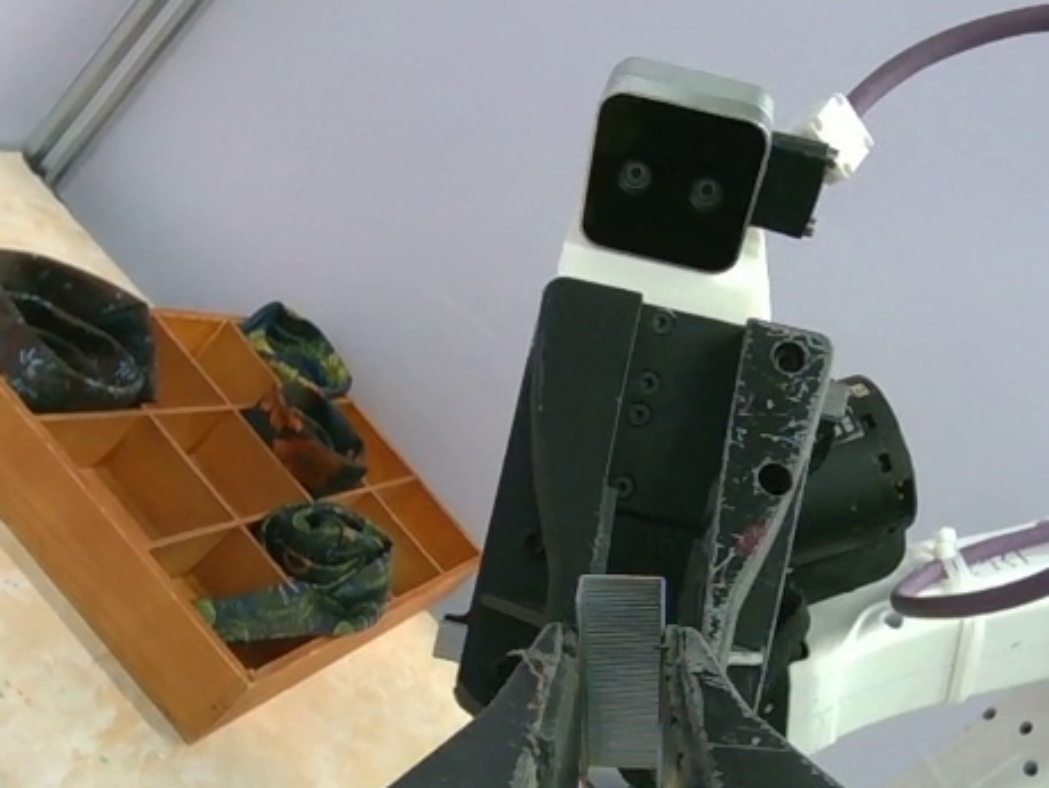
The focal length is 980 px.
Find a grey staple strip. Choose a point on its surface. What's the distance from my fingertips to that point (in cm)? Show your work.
Where the fingertips would meet: at (619, 648), depth ~ 14.9 cm
Grey staple strip: at (623, 623), depth ~ 14.2 cm
Forward = object depth - fingertip depth = 14.2 - 14.9 = -0.7 cm
Right of the fingertips ~ 0.0 cm
Down from the fingertips ~ -0.4 cm
Total distance = sqrt(forward**2 + right**2 + down**2) = sqrt((-0.7)**2 + 0.0**2 + (-0.4)**2) = 0.8 cm
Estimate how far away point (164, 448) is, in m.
0.558
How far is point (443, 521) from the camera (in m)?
0.804
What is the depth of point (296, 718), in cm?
56.0
